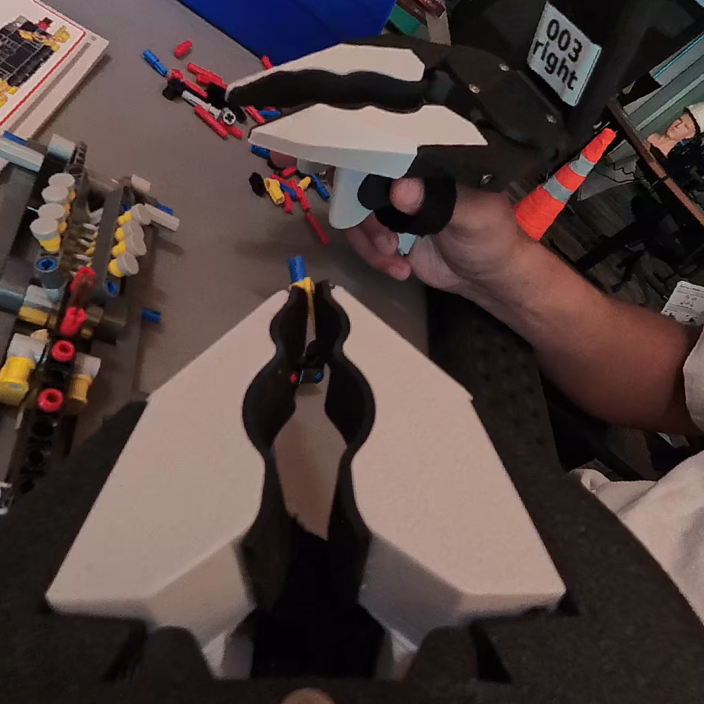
depth reading for the spot at pixel [308, 60] (m):
0.216
viewer distance to the spot at pixel [685, 114] (m):
3.555
less depth (the spot at pixel [422, 550] vs the spot at pixel [310, 424]):
spot at pixel [422, 550]
lens-to-spot at pixel [598, 525] distance (m):
0.076
estimated depth of the spot at pixel [329, 304] (m):
0.124
